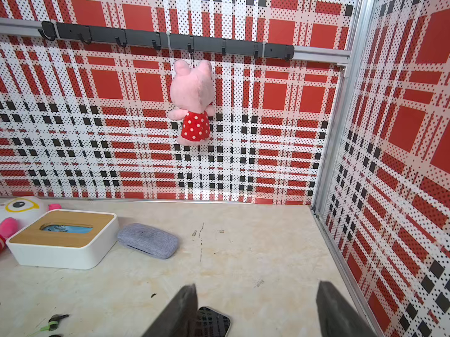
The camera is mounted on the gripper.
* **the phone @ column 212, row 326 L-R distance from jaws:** Left 3.2 inches
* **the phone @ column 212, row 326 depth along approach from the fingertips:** 6.7 inches
